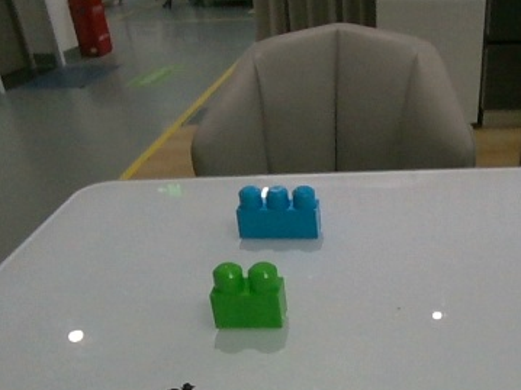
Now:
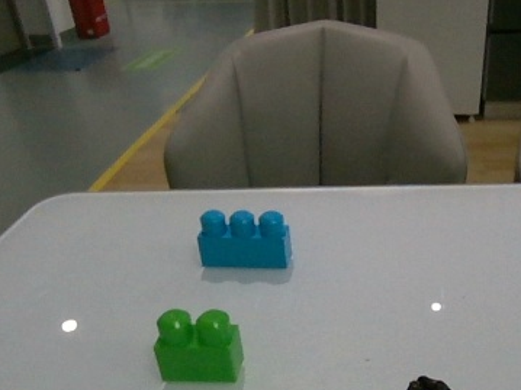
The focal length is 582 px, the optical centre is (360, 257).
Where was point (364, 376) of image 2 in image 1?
[397, 321]
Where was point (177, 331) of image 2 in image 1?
[231, 281]
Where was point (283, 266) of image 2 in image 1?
[315, 235]
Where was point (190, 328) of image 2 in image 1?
[242, 279]
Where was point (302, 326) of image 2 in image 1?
[336, 284]
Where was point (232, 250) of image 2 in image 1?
[268, 221]
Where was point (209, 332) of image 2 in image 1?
[260, 281]
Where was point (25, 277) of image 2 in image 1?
[76, 251]
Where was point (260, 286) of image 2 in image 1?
[294, 253]
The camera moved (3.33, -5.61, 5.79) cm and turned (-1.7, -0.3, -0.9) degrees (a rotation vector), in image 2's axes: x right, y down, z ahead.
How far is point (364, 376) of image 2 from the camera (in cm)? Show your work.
Match in image 1: (397, 321)
Lens distortion: small
With the camera's turn undone = (397, 321) rotated by (1.7, 0.3, 0.9) degrees = (399, 304)
Disparity in y = 304 - 376 = -72 px
Pixels from centre = 304 - 257 = 47 px
Depth = (focal length × move down - pixels from centre × move ahead) / disparity = (582 × (-5.61) - 47 × 5.79) / (-72) = (-3265.02 - 272.13) / (-72) = -3537.15 / (-72) = 49.1 cm
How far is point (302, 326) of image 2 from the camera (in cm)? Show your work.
Match in image 1: (336, 284)
Lens distortion: small
With the camera's turn undone = (336, 284) rotated by (1.7, 0.3, 0.9) degrees = (339, 266)
Disparity in y = 266 - 326 = -60 px
Pixels from centre = 266 - 257 = 9 px
Depth = (focal length × move down - pixels from centre × move ahead) / disparity = (582 × (-5.61) - 9 × 5.79) / (-60) = (-3265.02 - 52.11) / (-60) = -3317.13 / (-60) = 55.3 cm
